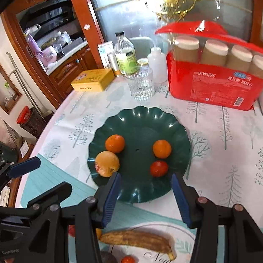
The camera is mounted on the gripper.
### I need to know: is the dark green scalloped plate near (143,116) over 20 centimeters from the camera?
Yes

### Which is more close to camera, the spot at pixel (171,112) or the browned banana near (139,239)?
The browned banana near (139,239)

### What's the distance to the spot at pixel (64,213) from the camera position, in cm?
6.4 centimeters

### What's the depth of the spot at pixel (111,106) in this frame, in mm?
420 millimeters

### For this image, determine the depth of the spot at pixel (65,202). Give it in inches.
10.7 inches

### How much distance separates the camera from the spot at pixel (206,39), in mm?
195 millimeters

